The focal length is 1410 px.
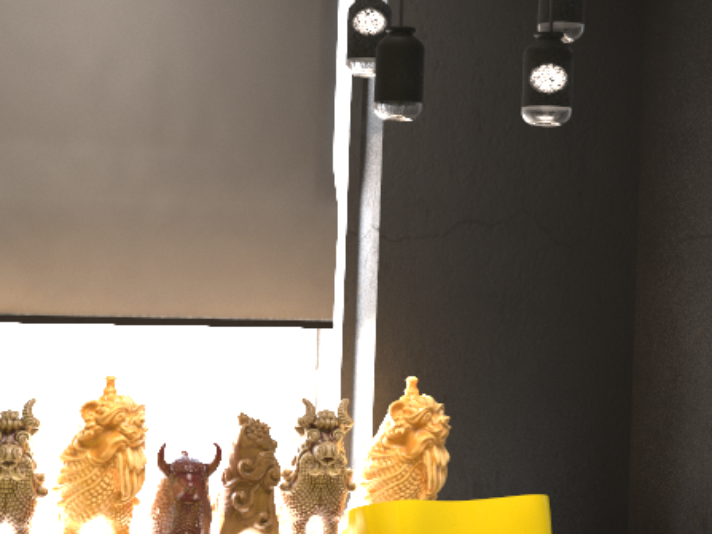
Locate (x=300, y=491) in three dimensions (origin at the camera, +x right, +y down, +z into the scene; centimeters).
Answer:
(-19, 76, 483)

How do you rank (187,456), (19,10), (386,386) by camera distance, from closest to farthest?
(187,456) → (19,10) → (386,386)

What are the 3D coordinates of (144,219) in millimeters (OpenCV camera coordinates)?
(-787, -177, 5188)

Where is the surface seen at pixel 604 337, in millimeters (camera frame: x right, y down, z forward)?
(972, 273, 5684)

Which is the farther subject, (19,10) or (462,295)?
(462,295)

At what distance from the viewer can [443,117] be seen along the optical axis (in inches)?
213

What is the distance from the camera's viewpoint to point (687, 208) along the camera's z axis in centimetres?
543

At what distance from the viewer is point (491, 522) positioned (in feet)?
14.3

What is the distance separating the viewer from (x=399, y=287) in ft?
17.5

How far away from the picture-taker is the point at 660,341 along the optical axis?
5.57 metres

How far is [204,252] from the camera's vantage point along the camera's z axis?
17.3ft

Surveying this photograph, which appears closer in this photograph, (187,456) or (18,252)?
(187,456)

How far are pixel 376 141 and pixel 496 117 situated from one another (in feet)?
1.60

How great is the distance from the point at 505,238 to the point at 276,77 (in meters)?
1.08

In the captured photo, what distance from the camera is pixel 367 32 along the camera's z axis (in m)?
3.86

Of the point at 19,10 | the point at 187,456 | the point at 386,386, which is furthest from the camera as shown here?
the point at 386,386

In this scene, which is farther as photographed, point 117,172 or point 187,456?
point 117,172

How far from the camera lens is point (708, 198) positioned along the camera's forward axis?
5.31m

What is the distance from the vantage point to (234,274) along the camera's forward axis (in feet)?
17.5

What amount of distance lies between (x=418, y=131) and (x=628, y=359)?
4.17ft

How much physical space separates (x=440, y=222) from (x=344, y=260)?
40 cm

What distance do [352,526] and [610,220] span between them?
1.98 meters

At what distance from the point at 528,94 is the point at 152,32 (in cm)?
207
